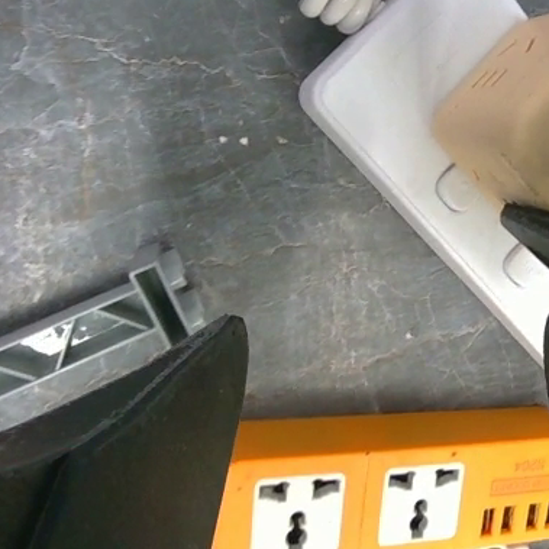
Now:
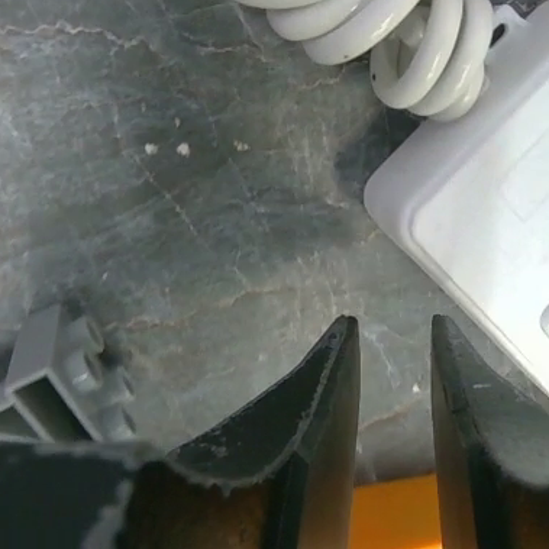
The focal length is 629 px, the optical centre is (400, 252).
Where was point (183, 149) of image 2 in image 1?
[243, 141]
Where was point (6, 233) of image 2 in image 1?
[129, 191]
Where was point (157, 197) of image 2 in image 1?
[225, 173]
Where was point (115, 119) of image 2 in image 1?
[202, 119]
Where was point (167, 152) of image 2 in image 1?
[233, 142]
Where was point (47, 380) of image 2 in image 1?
[156, 272]
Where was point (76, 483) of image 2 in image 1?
on the gripper
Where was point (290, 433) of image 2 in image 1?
on the gripper
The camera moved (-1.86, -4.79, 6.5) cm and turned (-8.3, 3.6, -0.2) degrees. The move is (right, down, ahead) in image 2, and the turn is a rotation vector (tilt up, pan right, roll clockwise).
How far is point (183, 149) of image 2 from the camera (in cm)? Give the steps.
In image 1: (243, 141)
Lens distortion: small
Corrected for the turn = (243, 141) rotated by (8.3, -3.6, 0.2) degrees = (194, 40)
Parallax in y = 40 - 149 = -109 px
Pixels from centre = 40 - 252 = -212 px
Depth = (focal length * move down - pixels from centre * move ahead) / parallax = (629 * (-4.79) - (-212) * 6.5) / (-109) = (-3012.91 - (-1378)) / (-109) = -1634.91 / (-109) = 15.0 cm
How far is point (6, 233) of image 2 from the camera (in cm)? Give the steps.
In image 1: (129, 191)
Lens distortion: small
Corrected for the turn = (129, 191) rotated by (8.3, -3.6, 0.2) degrees = (73, 93)
Parallax in y = 93 - 233 = -140 px
Pixels from centre = 93 - 252 = -159 px
Depth = (focal length * move down - pixels from centre * move ahead) / parallax = (629 * (-4.79) - (-159) * 6.5) / (-140) = (-3012.91 - (-1033.5)) / (-140) = -1979.41 / (-140) = 14.1 cm
